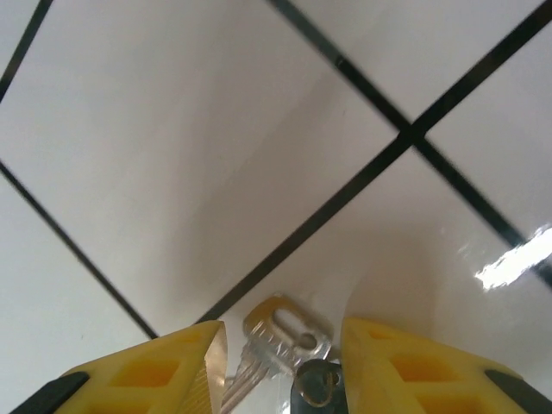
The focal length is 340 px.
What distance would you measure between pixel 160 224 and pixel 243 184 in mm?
30

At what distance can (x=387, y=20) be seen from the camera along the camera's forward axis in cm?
7.5

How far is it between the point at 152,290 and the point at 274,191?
0.05 meters

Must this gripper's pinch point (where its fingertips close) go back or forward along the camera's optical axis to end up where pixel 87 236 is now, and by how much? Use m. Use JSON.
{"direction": "forward", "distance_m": 0.020}

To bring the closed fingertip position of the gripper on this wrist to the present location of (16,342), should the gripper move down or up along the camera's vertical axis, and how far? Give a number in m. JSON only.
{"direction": "down", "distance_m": 0.018}

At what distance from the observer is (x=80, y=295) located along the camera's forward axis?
0.391 feet

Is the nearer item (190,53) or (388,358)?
(388,358)

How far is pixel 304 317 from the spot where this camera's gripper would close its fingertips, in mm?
8

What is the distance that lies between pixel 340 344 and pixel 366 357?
25 millimetres

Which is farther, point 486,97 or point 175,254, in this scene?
point 175,254

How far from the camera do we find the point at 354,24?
0.254 ft

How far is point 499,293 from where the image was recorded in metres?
0.08

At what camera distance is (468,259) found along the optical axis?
0.266ft

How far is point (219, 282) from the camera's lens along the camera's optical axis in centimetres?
10.2

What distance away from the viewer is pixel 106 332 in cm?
11.9

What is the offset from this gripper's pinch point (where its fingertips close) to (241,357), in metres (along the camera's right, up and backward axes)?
(-0.013, -0.011, -0.012)

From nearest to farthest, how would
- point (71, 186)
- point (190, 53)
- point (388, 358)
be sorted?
point (388, 358) → point (190, 53) → point (71, 186)

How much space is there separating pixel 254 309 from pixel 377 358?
0.04 metres

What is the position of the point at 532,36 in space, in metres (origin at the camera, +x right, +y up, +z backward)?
(0.052, 0.035, -0.069)

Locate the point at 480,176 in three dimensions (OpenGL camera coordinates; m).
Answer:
(0.047, 0.008, -0.077)

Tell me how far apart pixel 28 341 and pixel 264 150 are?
0.403 feet

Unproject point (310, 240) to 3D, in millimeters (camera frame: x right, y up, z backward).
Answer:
(9, -8, -91)

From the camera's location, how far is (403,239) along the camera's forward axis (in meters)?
0.08

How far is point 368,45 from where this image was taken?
7.8 cm

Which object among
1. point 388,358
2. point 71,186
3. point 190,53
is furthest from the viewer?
point 71,186

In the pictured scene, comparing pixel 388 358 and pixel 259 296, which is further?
pixel 259 296

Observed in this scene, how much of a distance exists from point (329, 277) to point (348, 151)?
3.4 cm
